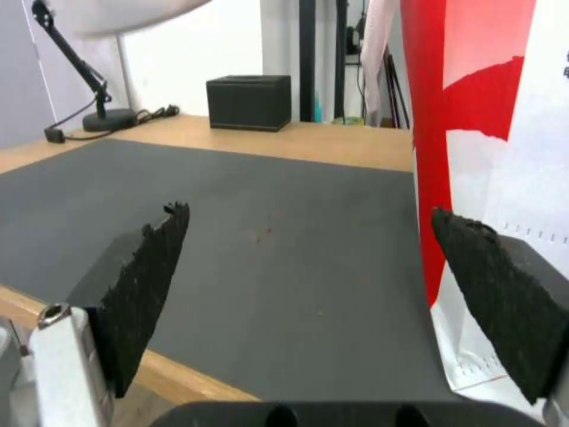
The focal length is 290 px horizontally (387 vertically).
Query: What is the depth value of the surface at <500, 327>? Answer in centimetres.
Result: ~8.9cm.
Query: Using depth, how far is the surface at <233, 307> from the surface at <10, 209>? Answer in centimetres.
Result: ~43.2cm.
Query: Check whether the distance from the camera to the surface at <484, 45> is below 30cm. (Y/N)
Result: Y.
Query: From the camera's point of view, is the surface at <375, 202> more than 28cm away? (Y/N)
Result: Y.
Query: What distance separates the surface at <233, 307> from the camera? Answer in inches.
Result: ~11.2in.
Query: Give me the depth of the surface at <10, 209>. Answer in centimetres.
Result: ~45.8cm.
